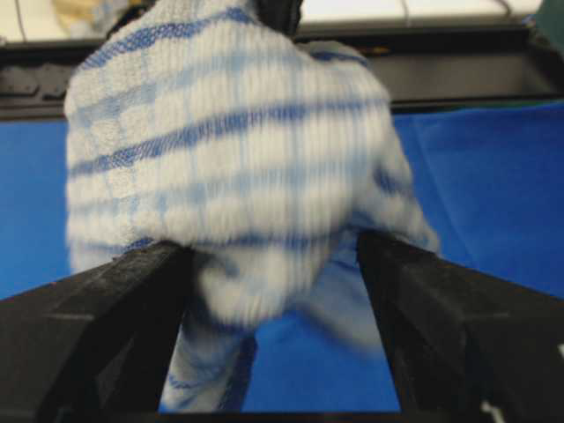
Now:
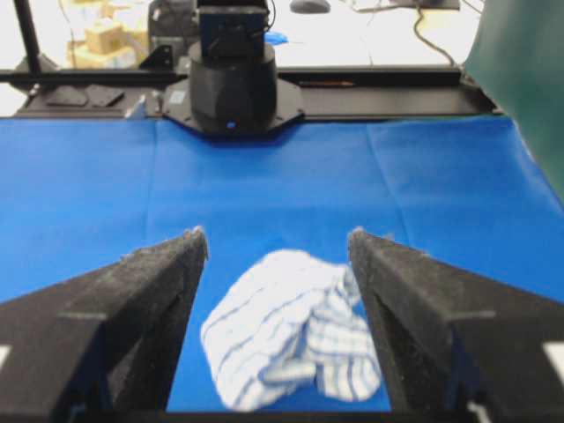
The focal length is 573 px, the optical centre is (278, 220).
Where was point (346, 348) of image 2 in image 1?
out of view
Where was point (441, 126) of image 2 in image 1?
[511, 115]
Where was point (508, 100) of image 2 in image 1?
out of view
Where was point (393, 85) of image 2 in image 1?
[441, 51]
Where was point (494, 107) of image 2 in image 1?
out of view
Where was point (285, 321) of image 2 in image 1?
out of view
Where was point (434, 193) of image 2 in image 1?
[514, 229]
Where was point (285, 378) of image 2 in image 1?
out of view
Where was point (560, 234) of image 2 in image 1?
out of view
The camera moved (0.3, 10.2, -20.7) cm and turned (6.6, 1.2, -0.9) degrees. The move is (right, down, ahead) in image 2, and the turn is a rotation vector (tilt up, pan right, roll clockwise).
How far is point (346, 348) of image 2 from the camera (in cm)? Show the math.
Match in image 1: out of view, so can't triangulate
Depth by eye ≈ 45.3 cm
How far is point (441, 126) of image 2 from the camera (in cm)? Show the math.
Match in image 1: (511, 115)
Lens distortion: small
Without the rotation = (511, 115) rotated by (-6.6, -1.2, 0.9) degrees = (495, 186)
Parallax in y = 186 - 126 = 60 px
Pixels from centre = 186 - 220 = -34 px
Depth = (focal length * move down - pixels from centre * move ahead) / parallax = (573 * 10.2 - (-34) * (-20.7)) / 60 = (5844.6 - 703.8) / 60 = 5140.8 / 60 = 85.7 cm
